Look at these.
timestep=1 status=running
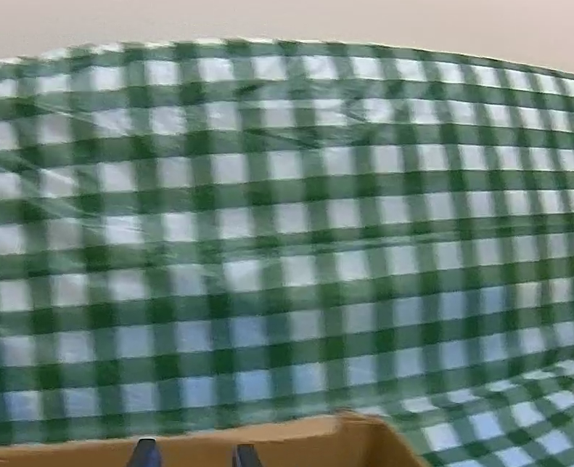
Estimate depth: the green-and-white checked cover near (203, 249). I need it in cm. Approximately 55.3 cm.
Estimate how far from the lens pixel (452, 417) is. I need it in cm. It's roughly 56.3 cm from the lens.
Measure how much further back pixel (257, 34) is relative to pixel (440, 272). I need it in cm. Pixel (257, 34) sits 12.6 cm further back.
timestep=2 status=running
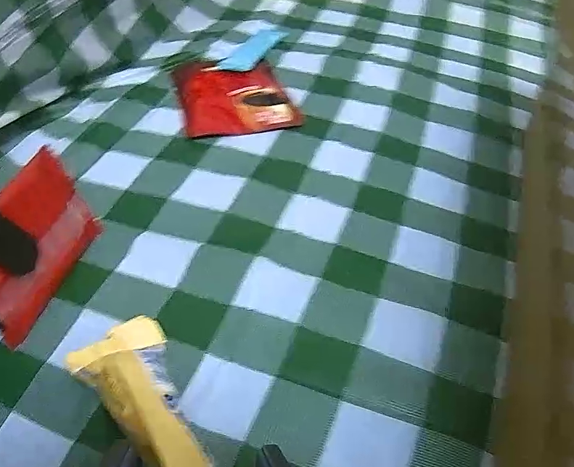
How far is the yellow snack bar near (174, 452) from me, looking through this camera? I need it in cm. The camera is 13.1 cm from the yellow snack bar near (174, 452).
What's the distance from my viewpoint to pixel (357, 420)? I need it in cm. 19.6 cm from the camera.
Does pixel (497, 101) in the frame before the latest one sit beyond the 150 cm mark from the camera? No
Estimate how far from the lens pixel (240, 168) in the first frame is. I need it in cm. 57.5 cm, roughly.
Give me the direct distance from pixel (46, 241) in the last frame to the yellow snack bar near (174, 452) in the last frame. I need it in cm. It's about 13.9 cm.
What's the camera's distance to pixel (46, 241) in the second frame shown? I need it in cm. About 23.0 cm.
